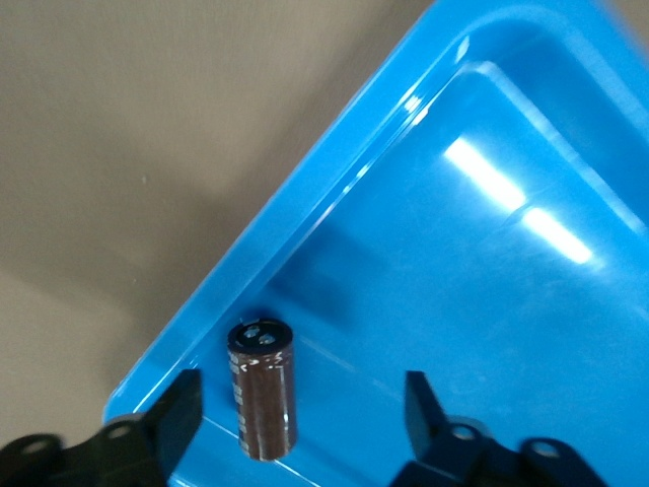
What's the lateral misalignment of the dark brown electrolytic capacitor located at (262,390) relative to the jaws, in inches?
0.7 inches to the left

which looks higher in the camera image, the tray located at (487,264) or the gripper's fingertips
the tray located at (487,264)

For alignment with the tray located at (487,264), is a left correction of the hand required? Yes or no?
no

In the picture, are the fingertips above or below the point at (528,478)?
above

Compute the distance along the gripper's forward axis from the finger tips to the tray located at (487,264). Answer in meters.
around 0.018 meters

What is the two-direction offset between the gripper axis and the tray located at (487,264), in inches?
3.2 inches to the right, 2.1 inches up

